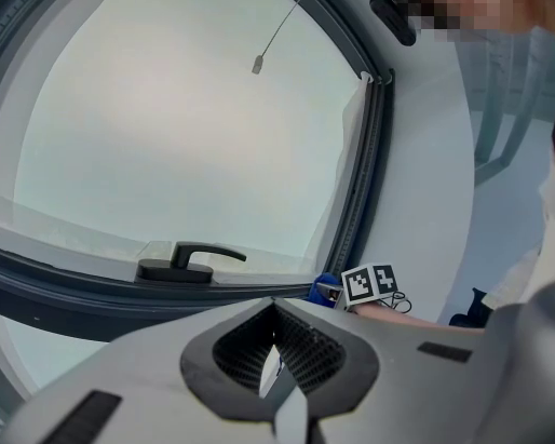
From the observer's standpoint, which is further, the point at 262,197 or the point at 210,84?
the point at 262,197

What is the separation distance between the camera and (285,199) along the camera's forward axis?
361 mm

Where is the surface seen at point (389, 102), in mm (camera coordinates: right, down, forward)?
(400, -419, 432)

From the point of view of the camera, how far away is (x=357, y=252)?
1.478 ft

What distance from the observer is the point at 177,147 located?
209 mm

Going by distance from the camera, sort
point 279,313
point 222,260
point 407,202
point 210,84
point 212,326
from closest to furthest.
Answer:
1. point 212,326
2. point 279,313
3. point 210,84
4. point 222,260
5. point 407,202

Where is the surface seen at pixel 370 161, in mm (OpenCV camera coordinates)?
(277, -177, 430)

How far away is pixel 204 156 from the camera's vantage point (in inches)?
9.33

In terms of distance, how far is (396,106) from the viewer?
1.393 ft

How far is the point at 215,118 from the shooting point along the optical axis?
22.9cm

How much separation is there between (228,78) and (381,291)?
0.45 meters

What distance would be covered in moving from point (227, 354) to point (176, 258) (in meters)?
0.20

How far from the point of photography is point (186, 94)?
0.627 ft

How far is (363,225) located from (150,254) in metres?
0.51

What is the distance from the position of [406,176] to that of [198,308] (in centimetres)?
57.7

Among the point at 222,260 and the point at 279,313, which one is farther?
the point at 222,260

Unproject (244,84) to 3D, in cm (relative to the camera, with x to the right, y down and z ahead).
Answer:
(-5.8, -24.9, 23.8)

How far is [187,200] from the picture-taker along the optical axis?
239 millimetres

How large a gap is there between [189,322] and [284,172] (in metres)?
0.32

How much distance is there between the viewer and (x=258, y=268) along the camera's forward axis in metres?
0.36

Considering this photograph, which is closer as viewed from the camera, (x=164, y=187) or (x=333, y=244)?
(x=164, y=187)

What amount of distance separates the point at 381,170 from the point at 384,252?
246 mm

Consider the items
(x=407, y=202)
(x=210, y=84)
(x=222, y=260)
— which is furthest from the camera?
(x=407, y=202)
